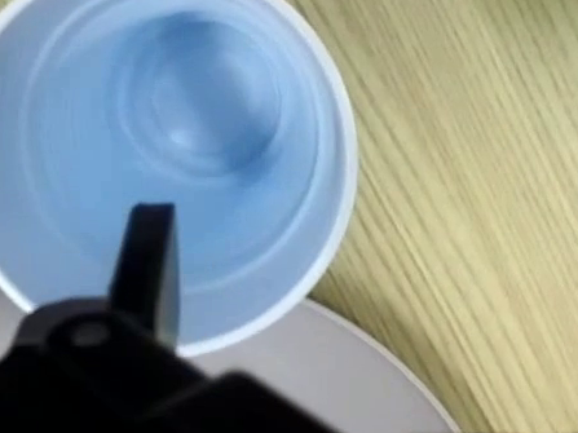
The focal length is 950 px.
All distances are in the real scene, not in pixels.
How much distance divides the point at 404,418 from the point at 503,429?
3.7cm

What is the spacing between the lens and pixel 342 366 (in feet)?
1.11

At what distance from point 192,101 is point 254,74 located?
0.078 feet

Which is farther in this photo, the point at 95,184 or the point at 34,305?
the point at 95,184

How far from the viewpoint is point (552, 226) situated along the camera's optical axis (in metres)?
0.33

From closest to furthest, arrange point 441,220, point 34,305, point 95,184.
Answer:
point 34,305
point 95,184
point 441,220

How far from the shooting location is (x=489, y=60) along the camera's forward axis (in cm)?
32.2

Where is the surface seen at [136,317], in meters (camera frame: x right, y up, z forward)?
(-0.020, -0.013, 0.126)

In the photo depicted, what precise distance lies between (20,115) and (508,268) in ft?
0.59

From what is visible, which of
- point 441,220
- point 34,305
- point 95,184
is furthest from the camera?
point 441,220

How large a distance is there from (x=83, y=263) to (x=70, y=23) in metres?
0.06

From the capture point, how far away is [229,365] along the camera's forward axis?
338mm

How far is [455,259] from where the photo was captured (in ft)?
1.10

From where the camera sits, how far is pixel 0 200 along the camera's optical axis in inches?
9.05

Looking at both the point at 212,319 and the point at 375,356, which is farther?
the point at 375,356

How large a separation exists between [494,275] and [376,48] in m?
0.09

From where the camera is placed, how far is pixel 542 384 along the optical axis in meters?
0.34

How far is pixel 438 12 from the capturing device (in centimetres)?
31.9

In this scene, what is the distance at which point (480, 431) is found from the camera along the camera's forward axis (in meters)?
0.35

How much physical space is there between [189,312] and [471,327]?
0.14 meters

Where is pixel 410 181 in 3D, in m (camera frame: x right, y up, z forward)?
(0.042, 0.012, 0.330)

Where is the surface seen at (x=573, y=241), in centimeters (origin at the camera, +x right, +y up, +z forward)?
(9.8, -0.8, 33.4)
